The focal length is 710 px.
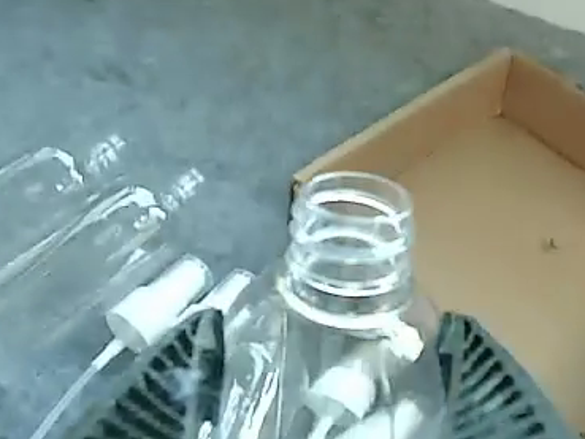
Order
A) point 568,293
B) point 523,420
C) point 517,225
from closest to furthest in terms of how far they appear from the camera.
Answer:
point 523,420 < point 568,293 < point 517,225

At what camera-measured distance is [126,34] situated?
42.1 cm

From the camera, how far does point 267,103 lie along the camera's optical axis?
0.387m

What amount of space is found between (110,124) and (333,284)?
0.280 m

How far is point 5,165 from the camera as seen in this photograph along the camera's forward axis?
35.2 cm

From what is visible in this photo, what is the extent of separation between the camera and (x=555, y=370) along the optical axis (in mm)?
287

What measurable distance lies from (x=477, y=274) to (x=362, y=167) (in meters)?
0.071

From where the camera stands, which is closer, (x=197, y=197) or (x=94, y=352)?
(x=94, y=352)

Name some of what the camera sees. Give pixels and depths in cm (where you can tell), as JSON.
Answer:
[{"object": "box", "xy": [542, 227], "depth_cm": 33.6}, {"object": "clear bottle", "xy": [347, 276]}]

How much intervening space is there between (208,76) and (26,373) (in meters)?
0.187

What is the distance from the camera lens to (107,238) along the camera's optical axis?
0.326m

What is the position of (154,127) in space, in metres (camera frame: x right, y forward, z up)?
(-0.070, 0.372, 0.047)

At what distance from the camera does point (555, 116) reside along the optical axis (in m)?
0.358

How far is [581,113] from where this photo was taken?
0.346 metres

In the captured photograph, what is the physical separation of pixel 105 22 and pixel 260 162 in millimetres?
144

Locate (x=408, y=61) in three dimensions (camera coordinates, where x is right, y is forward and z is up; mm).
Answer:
(69, 417, 94)

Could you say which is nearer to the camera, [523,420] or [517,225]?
[523,420]

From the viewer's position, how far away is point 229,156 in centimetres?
36.1
